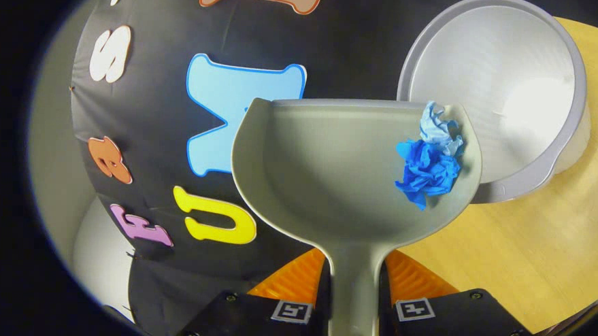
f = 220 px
For point (x=311, y=303) and point (x=361, y=110), which is farther from the camera?
Options: point (x=311, y=303) | point (x=361, y=110)
Answer:
point (x=361, y=110)
What is the distance between the smooth grey dustpan at (x=336, y=173) and point (x=361, y=110), measured point to point?
Options: 13.5 centimetres | 6.6 centimetres
Answer:
6.6 centimetres
What's the distance to the smooth grey dustpan at (x=336, y=173) from the camera position?
Options: 8.0 centimetres | 17.2 centimetres
Answer:
17.2 centimetres
How far does point (x=262, y=187) sit from point (x=311, y=303)?
Options: 10.8 centimetres | 6.2 centimetres | 3.6 centimetres
Answer:
10.8 centimetres
